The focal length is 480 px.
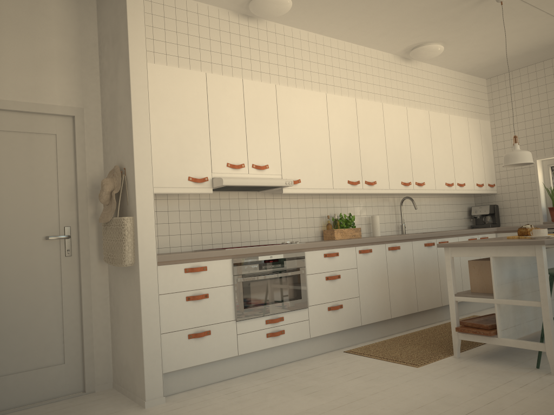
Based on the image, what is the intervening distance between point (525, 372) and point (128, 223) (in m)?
2.76

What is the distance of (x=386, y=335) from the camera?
4.48 m

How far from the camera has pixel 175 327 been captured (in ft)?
10.4

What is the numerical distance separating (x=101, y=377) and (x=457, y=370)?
2.49 meters

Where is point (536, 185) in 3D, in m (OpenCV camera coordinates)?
(3.18, -0.23, 5.88)

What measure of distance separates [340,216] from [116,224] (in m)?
2.38

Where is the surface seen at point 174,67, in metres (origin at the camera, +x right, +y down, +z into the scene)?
(-0.77, -1.03, 3.61)

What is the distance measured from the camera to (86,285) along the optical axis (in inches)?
134

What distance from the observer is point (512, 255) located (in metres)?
3.27

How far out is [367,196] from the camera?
525 centimetres

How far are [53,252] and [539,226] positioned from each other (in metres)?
4.86

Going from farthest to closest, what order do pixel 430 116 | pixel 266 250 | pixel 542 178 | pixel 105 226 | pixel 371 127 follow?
pixel 542 178
pixel 430 116
pixel 371 127
pixel 266 250
pixel 105 226

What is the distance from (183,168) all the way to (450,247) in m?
2.08

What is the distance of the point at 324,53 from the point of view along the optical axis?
4600mm

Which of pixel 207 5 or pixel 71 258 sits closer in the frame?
pixel 71 258

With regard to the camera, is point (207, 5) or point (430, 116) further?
point (430, 116)

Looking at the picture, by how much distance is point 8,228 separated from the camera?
3177 millimetres

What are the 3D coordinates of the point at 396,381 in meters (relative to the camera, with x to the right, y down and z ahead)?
(0.79, 1.17, 3.16)

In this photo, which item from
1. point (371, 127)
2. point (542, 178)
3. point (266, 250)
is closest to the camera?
point (266, 250)

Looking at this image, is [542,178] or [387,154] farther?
[542,178]

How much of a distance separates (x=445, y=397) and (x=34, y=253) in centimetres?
278

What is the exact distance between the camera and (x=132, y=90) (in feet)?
10.2

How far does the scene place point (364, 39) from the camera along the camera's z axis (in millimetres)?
4781
